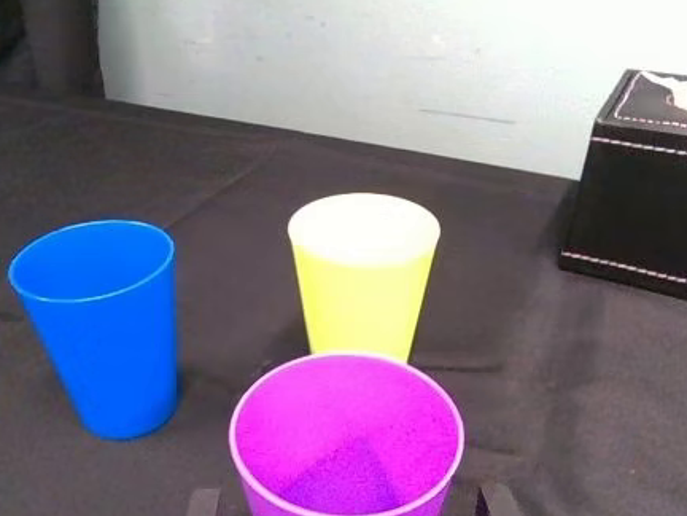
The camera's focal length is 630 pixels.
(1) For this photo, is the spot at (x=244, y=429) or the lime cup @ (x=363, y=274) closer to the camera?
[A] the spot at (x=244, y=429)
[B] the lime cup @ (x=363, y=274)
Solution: [A] the spot at (x=244, y=429)
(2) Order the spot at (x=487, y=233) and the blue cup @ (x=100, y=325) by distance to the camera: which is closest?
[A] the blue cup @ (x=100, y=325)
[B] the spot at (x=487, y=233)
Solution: [A] the blue cup @ (x=100, y=325)
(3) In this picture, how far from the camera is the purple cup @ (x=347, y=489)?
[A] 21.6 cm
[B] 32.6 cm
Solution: [A] 21.6 cm
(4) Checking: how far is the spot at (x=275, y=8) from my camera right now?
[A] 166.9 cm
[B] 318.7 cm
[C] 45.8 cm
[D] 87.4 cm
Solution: [D] 87.4 cm
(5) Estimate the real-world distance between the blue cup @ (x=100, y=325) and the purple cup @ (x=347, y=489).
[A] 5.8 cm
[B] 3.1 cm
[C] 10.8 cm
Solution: [C] 10.8 cm
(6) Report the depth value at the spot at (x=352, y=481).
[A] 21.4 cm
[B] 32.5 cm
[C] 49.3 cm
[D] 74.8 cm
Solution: [A] 21.4 cm
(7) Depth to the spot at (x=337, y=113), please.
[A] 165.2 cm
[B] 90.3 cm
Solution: [B] 90.3 cm
